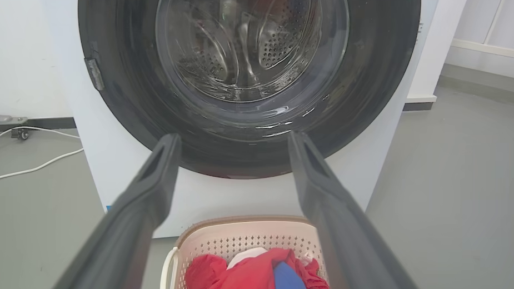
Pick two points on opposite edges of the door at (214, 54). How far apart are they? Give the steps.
Physical span ≈ 48.0 cm
Endpoints: (84, 54), (408, 54)
Span in the image = 408 - 84 = 324 px
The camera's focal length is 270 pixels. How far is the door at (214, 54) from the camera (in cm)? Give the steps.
Depth = focal length × physical span / span in the image = 270 × 48.0 / 324 = 40.0 cm
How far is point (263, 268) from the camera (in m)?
0.46
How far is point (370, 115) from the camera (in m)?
0.47
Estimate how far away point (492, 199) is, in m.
0.79
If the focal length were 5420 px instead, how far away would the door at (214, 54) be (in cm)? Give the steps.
Depth = focal length × physical span / span in the image = 5420 × 48.0 / 324 = 803.0 cm
